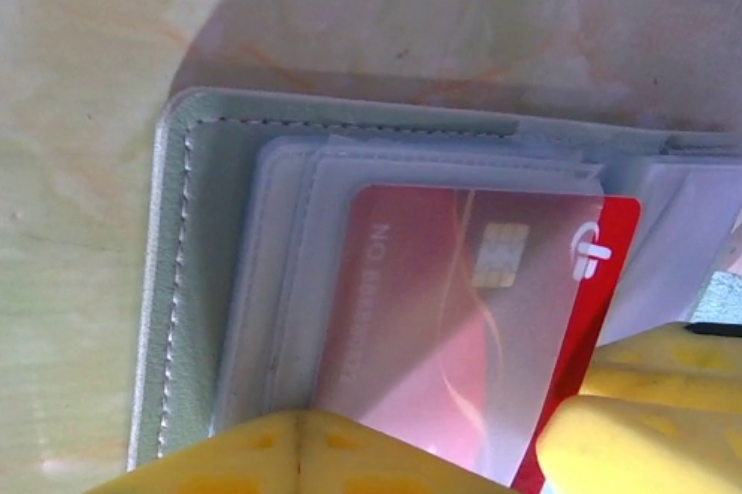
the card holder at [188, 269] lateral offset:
left 1.5 cm
